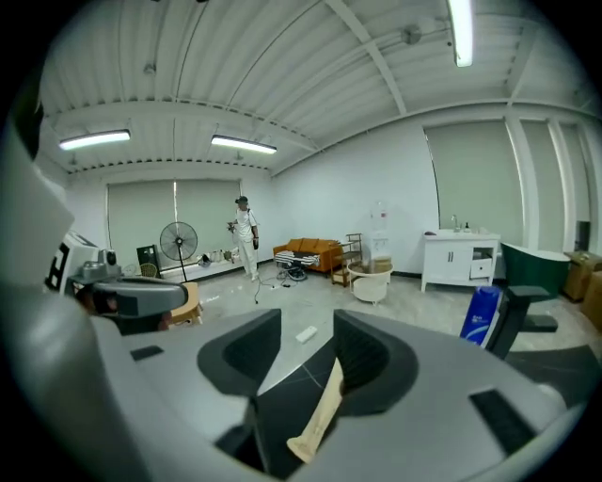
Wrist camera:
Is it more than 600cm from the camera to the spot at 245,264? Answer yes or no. no
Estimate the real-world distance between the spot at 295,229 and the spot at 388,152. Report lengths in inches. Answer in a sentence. The spot at 295,229 and the spot at 388,152 are 117.3in apart.
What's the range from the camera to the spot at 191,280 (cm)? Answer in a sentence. Seen from the camera, the spot at 191,280 lies at a depth of 304.4cm.
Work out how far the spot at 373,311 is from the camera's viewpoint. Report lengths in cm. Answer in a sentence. From the lens, the spot at 373,311 is about 153.7cm away.
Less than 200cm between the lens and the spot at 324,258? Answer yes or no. no
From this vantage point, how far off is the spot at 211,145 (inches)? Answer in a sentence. Seen from the camera, the spot at 211,145 lies at a depth of 94.0in.
